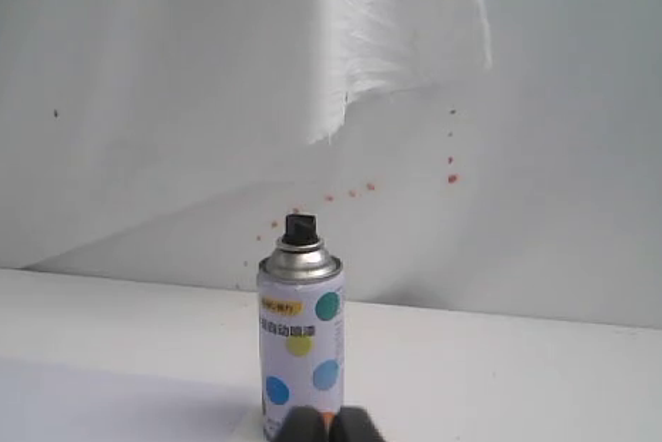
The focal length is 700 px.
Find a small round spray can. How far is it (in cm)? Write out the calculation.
Location: (299, 280)
Opposite edges: (259, 326), (342, 326)
Apparent size = 342 − 259 = 83 px
Physical size ≈ 5.6 cm
Distance from the camera = focal length × physical size / apparent size = 700 × 5.6 / 83 = 47.2 cm
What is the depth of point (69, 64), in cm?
72.5
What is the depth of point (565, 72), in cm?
61.4
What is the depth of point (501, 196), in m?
0.679
